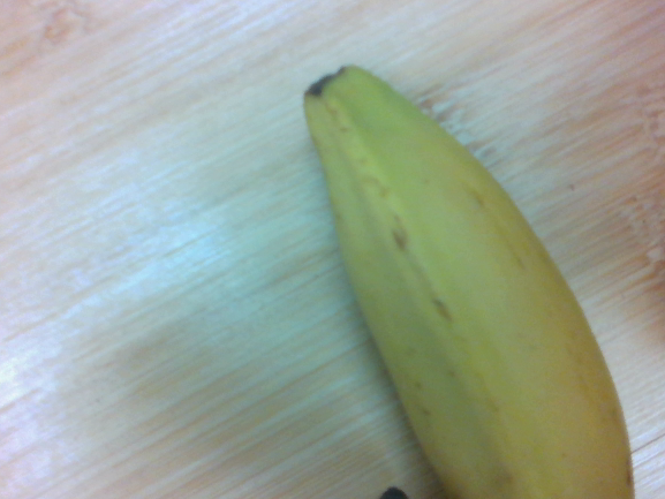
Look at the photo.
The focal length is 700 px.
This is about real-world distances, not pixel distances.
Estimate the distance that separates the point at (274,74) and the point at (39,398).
Just about 6.9 cm.
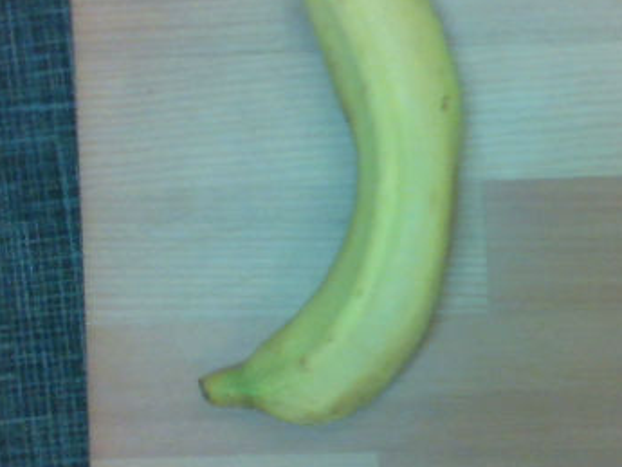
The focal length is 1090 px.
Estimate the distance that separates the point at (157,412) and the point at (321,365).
Just about 7.0 cm.
